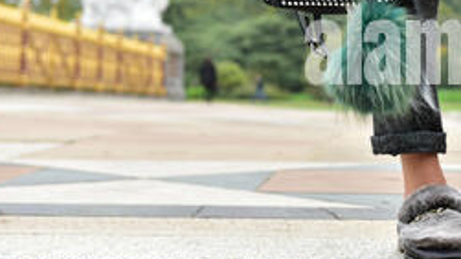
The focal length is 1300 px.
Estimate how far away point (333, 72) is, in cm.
191.5
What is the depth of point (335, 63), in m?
1.917
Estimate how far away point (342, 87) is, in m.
1.909
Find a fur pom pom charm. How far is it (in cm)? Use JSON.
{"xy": [371, 63], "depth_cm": 189.2}
